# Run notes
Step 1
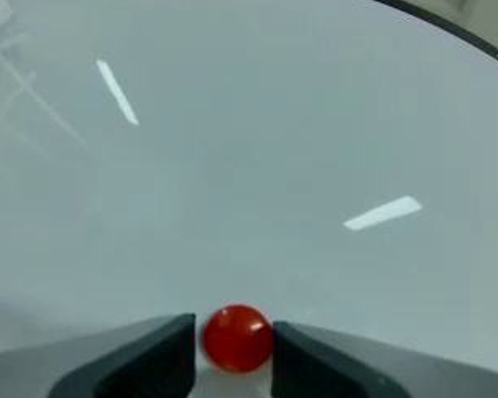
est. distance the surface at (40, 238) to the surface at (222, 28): 207 millimetres
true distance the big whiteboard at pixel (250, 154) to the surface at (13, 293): 175 millimetres
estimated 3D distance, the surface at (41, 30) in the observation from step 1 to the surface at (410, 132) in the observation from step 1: 392 millimetres
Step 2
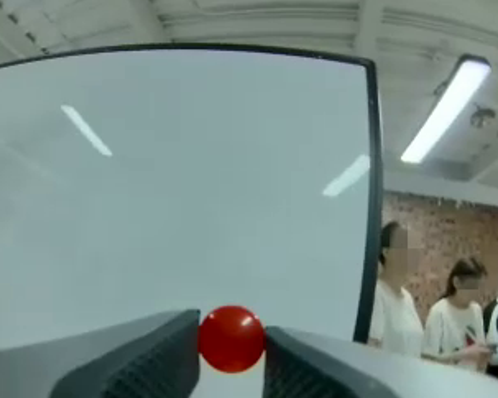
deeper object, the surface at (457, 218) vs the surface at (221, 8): the surface at (457, 218)
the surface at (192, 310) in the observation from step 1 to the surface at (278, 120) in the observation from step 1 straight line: 116 millimetres
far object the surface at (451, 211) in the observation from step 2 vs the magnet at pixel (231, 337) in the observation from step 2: the surface at (451, 211) in the observation from step 2
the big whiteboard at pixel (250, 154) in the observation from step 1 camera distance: 140 millimetres
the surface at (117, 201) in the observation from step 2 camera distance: 357 millimetres
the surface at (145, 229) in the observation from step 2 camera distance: 341 millimetres
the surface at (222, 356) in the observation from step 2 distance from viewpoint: 99 millimetres
